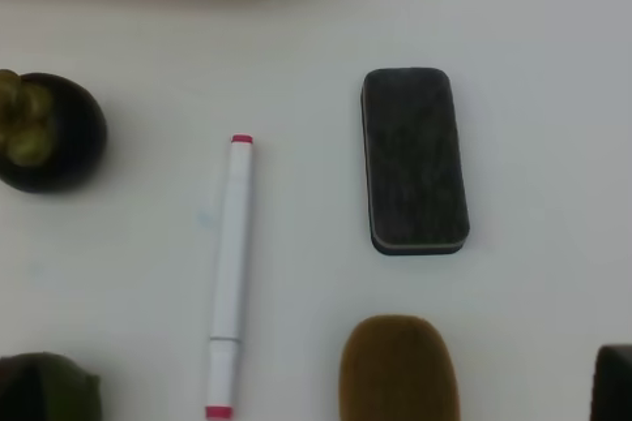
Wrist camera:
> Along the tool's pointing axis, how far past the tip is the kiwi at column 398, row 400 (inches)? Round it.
Around 7 in.
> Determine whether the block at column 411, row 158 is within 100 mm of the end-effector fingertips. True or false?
False.
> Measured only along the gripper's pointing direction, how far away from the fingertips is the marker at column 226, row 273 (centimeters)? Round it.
Around 26 cm.
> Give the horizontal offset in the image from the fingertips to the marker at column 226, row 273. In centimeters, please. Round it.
Left 4 cm.
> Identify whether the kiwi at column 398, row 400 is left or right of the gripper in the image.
Right.
